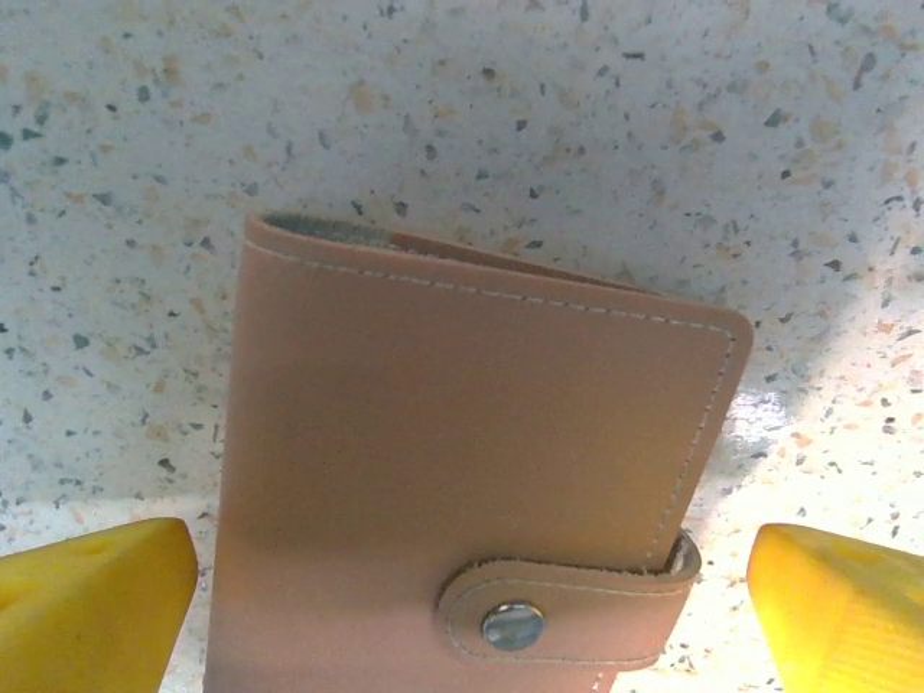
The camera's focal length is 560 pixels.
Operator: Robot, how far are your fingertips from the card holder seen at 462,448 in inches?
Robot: Something like 0.9 inches.
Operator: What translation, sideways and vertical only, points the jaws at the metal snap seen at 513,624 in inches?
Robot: Go 0.3 inches right and 0.3 inches down.
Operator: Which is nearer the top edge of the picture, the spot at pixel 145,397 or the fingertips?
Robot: The spot at pixel 145,397 is nearer the top of the picture than the fingertips.
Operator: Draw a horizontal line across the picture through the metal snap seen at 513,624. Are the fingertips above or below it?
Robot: In the picture, the fingertips are above the metal snap seen at 513,624.
